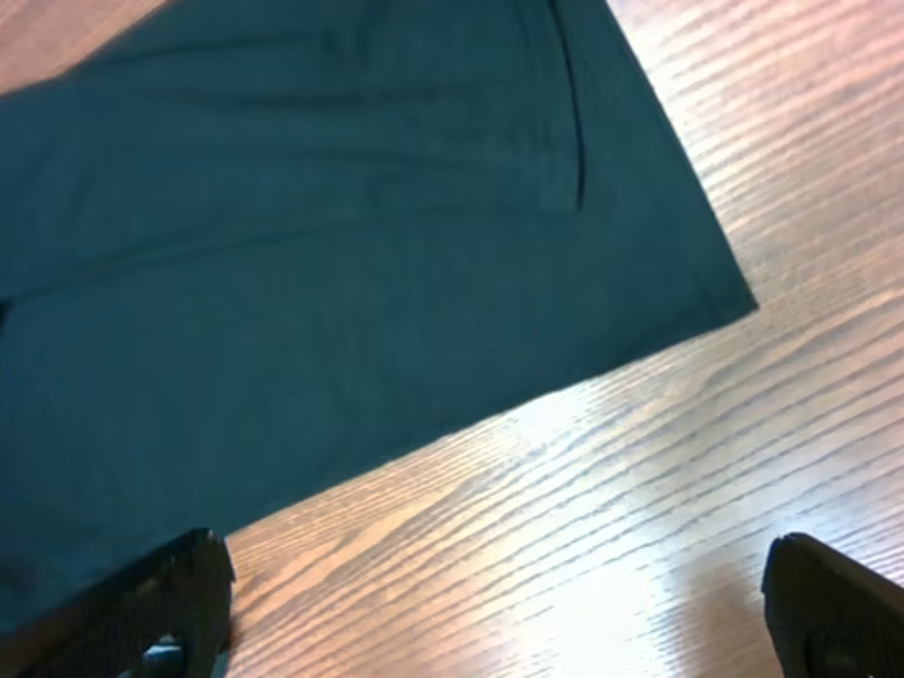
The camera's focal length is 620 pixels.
Which way must you shift to be aligned with the black fabric near (335, 221): left or right? I'm going with left.
How far to go forward till I'm level with the black fabric near (335, 221)? Give it in inches. Approx. 10.7 inches.
